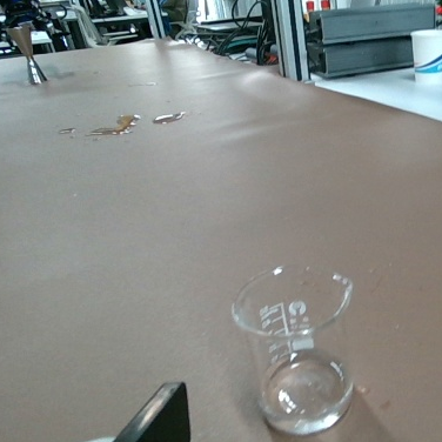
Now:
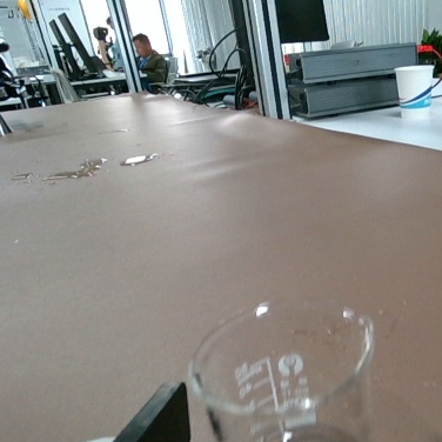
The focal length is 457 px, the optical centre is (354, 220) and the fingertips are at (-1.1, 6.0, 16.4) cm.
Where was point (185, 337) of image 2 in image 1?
[221, 285]
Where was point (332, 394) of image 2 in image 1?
[321, 326]
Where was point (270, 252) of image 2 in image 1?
[287, 217]
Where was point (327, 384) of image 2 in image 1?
[321, 321]
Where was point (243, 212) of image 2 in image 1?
[264, 177]
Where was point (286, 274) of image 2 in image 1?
[298, 238]
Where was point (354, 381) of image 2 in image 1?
[336, 320]
